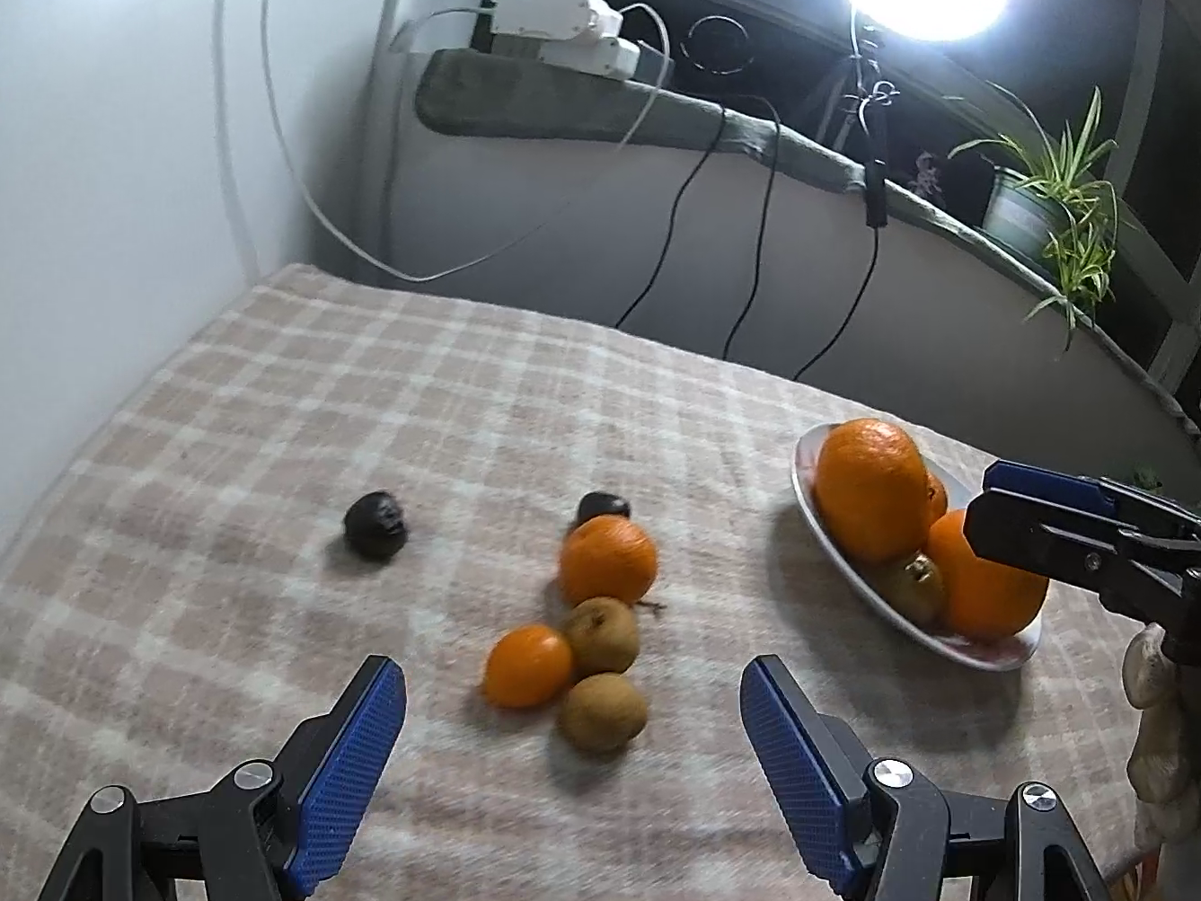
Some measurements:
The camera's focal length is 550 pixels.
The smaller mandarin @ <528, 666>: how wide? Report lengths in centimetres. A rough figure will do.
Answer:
approx. 3 centimetres
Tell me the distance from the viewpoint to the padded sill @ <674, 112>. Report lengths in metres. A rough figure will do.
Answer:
approx. 0.39 metres
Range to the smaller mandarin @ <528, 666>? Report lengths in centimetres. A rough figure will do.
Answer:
approx. 16 centimetres
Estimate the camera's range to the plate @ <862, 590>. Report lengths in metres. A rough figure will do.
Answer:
approx. 0.20 metres
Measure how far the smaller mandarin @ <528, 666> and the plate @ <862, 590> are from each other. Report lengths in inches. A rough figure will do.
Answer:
approx. 5 inches
